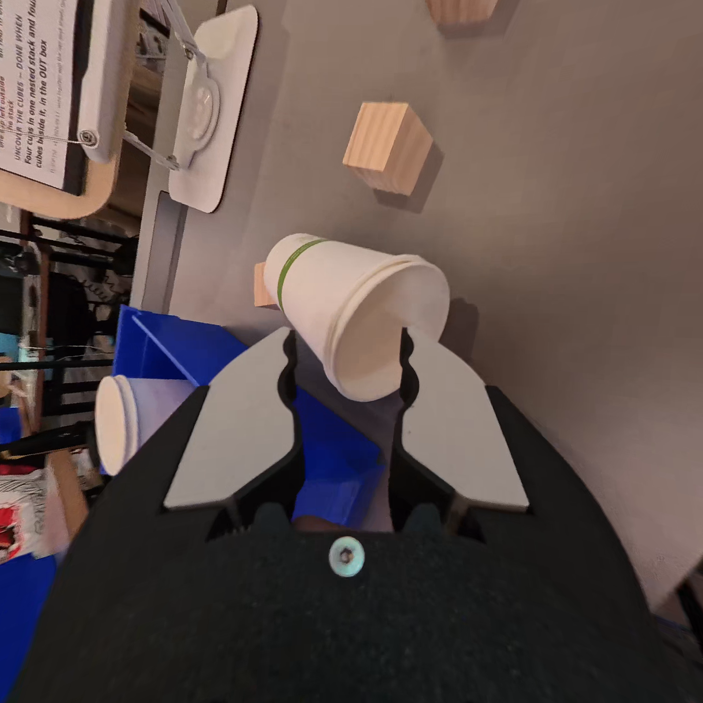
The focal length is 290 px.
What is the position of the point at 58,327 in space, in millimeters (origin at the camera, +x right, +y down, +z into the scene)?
(-1920, -159, 1932)

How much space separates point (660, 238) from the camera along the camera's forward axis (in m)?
0.14

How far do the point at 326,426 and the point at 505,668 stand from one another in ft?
0.63

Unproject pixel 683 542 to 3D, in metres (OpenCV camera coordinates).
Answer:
(0.151, 0.086, 0.134)

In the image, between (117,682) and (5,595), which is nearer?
(117,682)

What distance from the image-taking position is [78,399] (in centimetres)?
319.2

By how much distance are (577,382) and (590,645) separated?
14.8 cm

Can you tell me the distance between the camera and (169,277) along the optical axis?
1.542ft

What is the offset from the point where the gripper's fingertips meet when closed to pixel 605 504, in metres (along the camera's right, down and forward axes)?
(0.131, 0.088, 0.007)

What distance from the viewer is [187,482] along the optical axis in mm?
64

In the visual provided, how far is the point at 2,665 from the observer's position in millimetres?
429

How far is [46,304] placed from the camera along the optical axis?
1.71 m

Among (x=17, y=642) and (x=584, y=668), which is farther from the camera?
(x=17, y=642)

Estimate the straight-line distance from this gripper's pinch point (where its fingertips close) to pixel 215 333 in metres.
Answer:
0.24

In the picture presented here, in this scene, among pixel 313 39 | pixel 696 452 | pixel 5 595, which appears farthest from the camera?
pixel 5 595

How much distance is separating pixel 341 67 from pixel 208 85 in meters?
0.23

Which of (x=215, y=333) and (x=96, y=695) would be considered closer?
(x=96, y=695)

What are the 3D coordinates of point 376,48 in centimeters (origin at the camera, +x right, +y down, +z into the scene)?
(2.0, -24.0, 23.4)

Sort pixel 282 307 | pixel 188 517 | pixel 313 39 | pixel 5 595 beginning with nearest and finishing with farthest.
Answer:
pixel 188 517 → pixel 282 307 → pixel 313 39 → pixel 5 595

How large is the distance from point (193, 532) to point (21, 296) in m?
3.19

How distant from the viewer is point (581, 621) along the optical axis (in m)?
0.04

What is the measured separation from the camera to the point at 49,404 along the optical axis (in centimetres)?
209.4

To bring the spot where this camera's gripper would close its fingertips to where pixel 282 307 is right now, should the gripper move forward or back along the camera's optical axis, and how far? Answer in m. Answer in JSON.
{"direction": "forward", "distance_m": 0.060}

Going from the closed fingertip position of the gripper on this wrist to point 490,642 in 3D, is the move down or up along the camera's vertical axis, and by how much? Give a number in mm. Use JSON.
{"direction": "down", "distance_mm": 49}

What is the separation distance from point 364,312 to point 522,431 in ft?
0.29

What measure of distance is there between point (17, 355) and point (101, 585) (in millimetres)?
3501

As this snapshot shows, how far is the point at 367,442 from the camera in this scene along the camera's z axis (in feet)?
0.75
